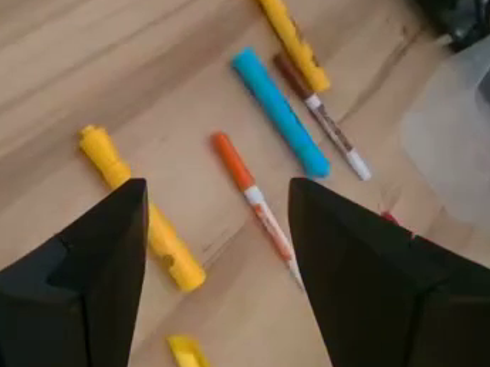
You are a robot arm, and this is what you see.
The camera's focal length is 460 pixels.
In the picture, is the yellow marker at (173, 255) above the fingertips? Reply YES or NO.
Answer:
NO.
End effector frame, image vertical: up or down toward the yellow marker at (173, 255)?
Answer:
down
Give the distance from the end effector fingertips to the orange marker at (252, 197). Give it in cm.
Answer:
23.7
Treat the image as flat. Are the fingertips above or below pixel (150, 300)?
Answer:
Above.
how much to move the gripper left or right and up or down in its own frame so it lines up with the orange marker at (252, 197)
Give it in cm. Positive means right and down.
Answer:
[4.2, 11.2]
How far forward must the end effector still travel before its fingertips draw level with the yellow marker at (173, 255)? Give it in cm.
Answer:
14.4
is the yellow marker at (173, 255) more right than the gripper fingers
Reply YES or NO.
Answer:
NO.
